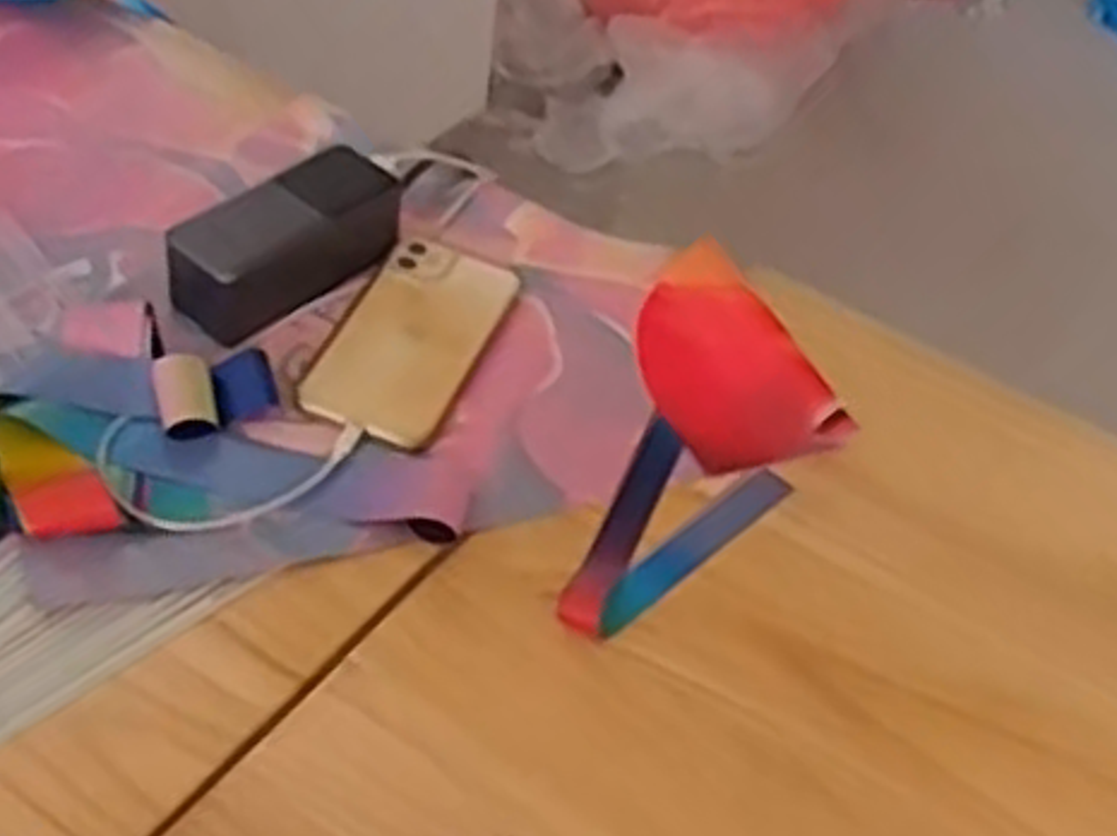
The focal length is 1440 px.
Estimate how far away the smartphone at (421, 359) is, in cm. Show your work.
Edge pixels: (460, 250), (350, 437)
Actual size across the line of sight ≈ 11.7 cm
Size in pixels = √((460 - 350)² + (437 - 250)²) = 217 px
Depth = focal length · actual size / size in pixels = 1440 · 11.7 / 217 = 77.6 cm
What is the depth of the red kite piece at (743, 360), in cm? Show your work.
Edge pixels: (670, 258), (816, 453)
Actual size across the line of sight ≈ 13.4 cm
Size in pixels = √((816 - 670)² + (453 - 258)²) = 244 px
Depth = focal length · actual size / size in pixels = 1440 · 13.4 / 244 = 79.1 cm
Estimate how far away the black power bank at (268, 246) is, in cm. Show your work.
Edge pixels: (171, 310), (399, 180)
Actual size across the line of sight ≈ 14.5 cm
Size in pixels = √((399 - 171)² + (310 - 180)²) = 262 px
Depth = focal length · actual size / size in pixels = 1440 · 14.5 / 262 = 79.7 cm
